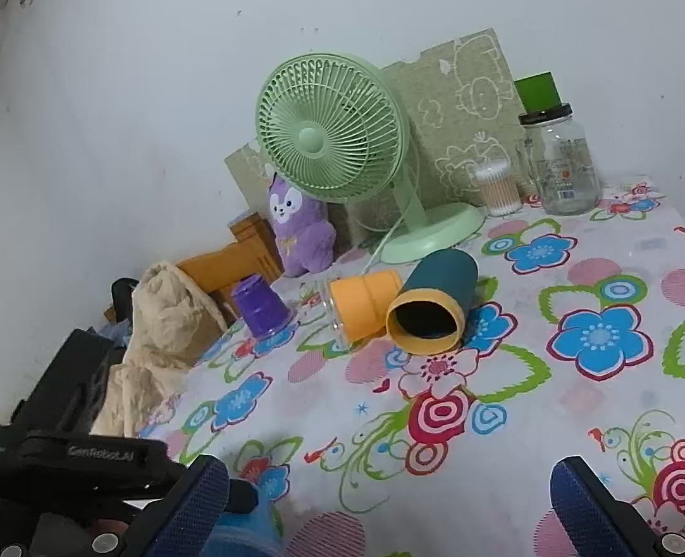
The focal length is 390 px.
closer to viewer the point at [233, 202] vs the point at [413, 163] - the point at [413, 163]
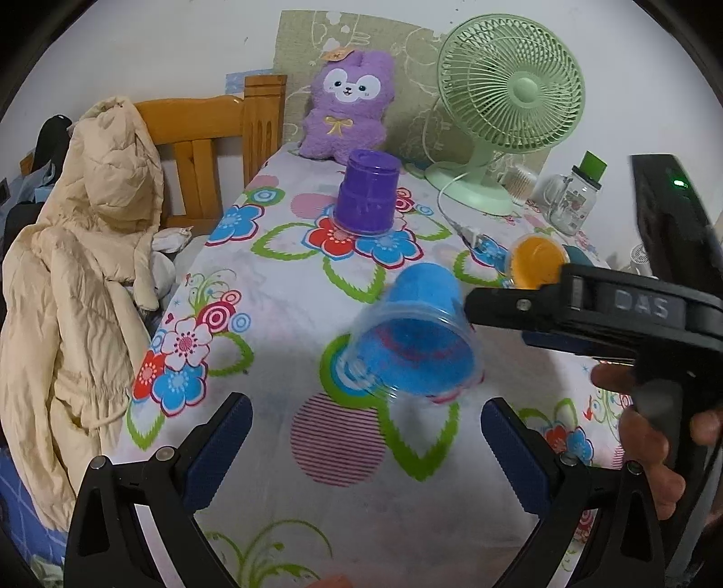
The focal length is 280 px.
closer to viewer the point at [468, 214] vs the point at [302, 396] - the point at [302, 396]
